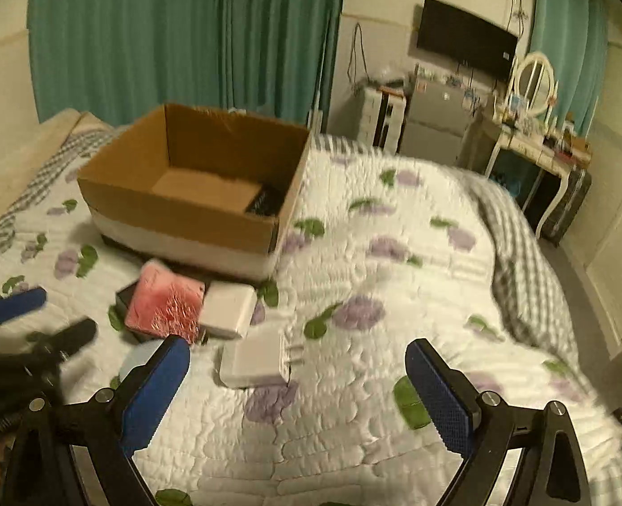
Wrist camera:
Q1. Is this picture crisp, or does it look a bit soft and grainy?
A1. It looks a bit soft and grainy, with the far side of the room lacking fine detail.

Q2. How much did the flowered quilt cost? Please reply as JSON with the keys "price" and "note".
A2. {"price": null, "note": "The photo can't show what the quilt cost."}

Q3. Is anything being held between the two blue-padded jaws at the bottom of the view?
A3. No, the jaws are wide open and aren't gripping anything.

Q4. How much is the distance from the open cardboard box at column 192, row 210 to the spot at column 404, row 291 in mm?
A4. 197

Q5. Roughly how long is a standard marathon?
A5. About 42.2 kilometres

